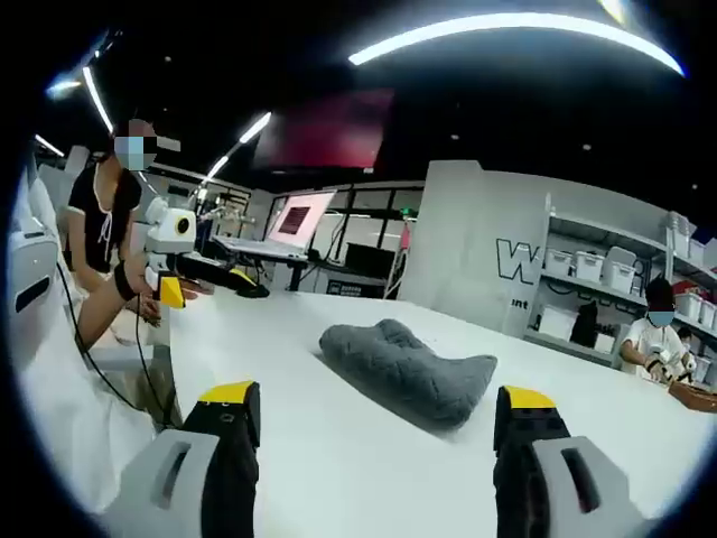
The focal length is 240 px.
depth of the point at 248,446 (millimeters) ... 63
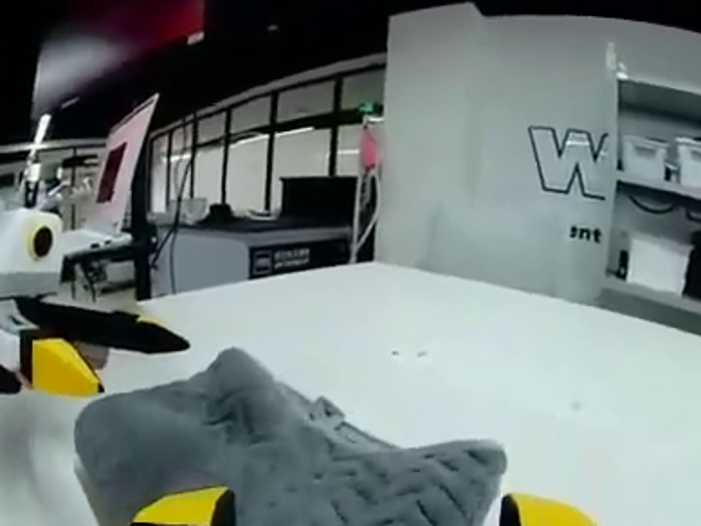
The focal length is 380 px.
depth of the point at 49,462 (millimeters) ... 207
